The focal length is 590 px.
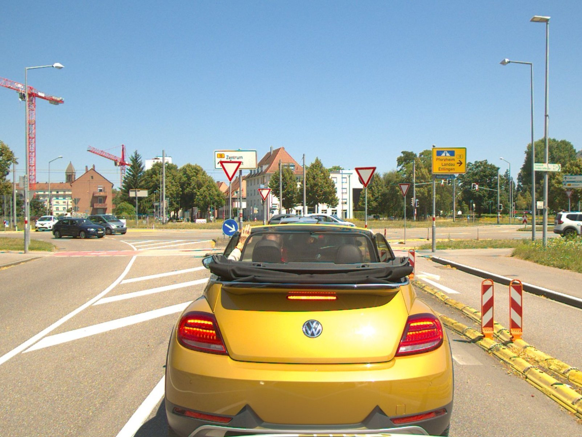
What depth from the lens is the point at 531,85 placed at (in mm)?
32375

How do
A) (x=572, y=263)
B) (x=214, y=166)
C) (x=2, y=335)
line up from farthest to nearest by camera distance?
(x=214, y=166) → (x=572, y=263) → (x=2, y=335)

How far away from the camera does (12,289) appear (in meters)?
13.8

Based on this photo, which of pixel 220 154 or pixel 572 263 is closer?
pixel 572 263

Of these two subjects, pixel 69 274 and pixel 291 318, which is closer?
pixel 291 318

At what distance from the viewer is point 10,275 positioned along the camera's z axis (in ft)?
58.4

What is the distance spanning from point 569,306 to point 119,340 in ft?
25.2

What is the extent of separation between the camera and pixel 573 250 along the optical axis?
1959 cm

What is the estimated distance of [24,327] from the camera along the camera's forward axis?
8.63 meters

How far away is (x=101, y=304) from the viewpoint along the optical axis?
10.8 m

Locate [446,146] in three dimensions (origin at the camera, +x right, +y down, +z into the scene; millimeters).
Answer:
(6859, -3014, 25697)

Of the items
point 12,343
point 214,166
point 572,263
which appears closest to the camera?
point 12,343

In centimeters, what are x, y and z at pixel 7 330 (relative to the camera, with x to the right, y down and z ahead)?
(-396, 149, 838)

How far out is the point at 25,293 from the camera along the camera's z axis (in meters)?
12.9

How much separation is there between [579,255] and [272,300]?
1545 centimetres

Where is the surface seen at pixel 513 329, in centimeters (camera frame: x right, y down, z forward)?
(277, 132, 721)

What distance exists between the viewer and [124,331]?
799 cm

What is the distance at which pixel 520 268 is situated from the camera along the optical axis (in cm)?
1597

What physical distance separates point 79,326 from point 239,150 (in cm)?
1750

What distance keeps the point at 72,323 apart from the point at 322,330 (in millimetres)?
6650

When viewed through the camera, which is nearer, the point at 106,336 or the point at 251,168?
the point at 106,336

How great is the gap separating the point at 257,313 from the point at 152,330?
4951mm

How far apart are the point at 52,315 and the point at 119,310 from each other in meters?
1.06
